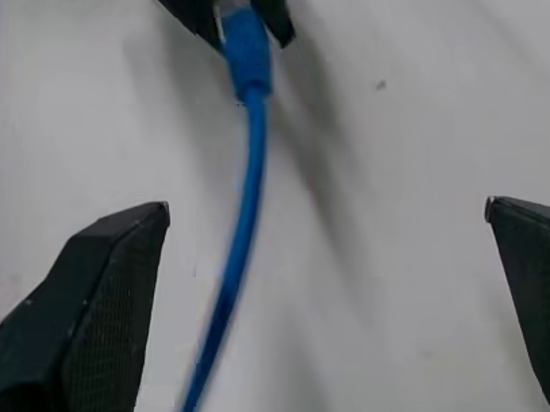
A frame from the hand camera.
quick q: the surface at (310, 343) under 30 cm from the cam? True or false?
true
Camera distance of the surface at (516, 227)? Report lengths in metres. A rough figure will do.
0.09
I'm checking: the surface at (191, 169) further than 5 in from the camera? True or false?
true
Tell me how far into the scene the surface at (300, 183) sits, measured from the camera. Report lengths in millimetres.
207
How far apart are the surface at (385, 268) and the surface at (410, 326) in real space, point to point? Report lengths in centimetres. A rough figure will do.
2
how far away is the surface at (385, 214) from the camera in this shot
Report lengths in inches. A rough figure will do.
8
